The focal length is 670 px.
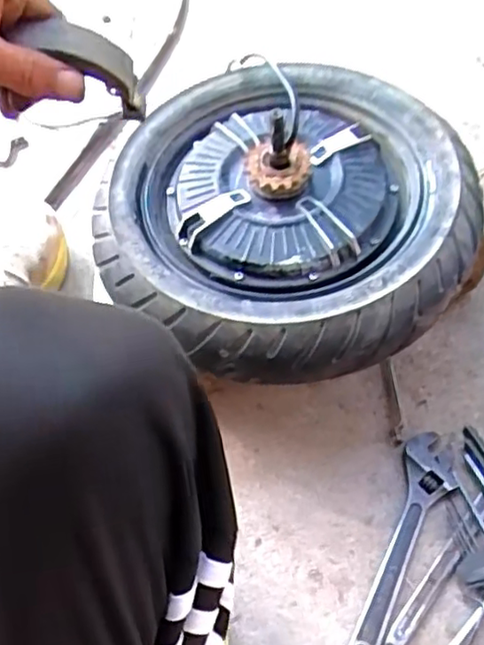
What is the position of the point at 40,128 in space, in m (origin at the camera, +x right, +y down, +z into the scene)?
(-0.282, -0.270, 0.958)

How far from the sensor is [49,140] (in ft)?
3.230

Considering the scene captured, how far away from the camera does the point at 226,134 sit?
725mm

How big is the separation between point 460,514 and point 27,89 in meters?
0.541

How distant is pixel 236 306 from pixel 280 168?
14.4 centimetres

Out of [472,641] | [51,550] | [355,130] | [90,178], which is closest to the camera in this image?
[51,550]

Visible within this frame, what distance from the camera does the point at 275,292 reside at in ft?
2.016

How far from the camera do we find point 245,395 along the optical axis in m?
0.733

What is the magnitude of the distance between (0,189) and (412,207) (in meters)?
0.633

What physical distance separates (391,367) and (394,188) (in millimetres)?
195

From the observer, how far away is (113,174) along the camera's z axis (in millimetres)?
683

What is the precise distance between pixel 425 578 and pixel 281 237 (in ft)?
1.159

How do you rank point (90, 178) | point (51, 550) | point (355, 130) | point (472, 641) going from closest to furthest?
point (51, 550) < point (472, 641) < point (355, 130) < point (90, 178)

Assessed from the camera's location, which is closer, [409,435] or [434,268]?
[434,268]

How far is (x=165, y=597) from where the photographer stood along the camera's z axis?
10.13 inches

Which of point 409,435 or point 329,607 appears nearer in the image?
point 329,607

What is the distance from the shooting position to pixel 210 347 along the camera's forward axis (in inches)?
23.12

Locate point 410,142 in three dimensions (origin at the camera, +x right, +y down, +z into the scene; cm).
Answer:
(16.8, -17.8, 69.1)

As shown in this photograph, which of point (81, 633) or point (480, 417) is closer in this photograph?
point (81, 633)

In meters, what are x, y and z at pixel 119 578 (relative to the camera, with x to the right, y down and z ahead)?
(-0.047, 0.098, 0.247)

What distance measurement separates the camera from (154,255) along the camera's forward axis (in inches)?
24.80

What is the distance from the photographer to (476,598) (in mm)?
608

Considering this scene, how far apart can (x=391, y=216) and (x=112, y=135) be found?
482 millimetres
